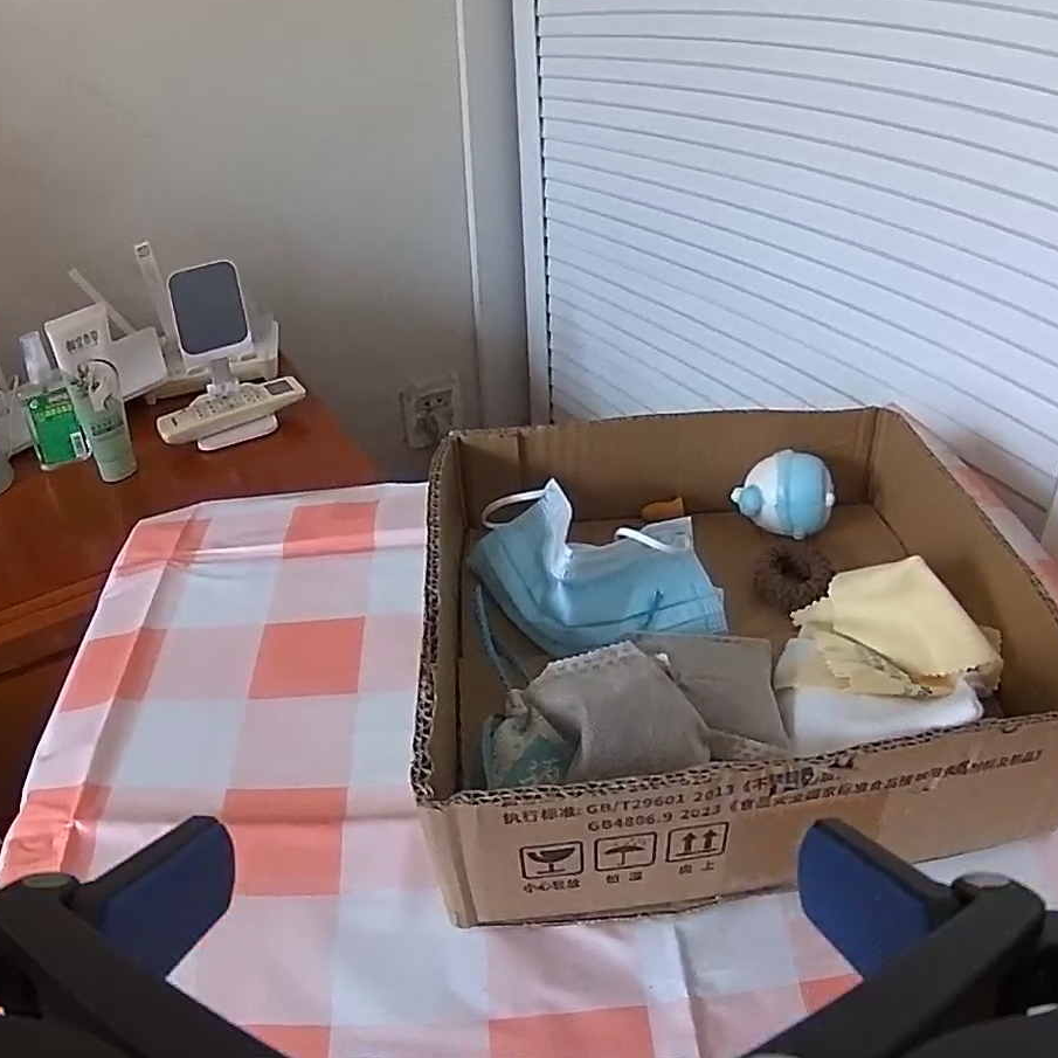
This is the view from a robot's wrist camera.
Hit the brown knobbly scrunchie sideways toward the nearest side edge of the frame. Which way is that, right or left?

Right

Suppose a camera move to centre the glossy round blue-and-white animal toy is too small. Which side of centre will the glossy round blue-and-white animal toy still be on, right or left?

Right

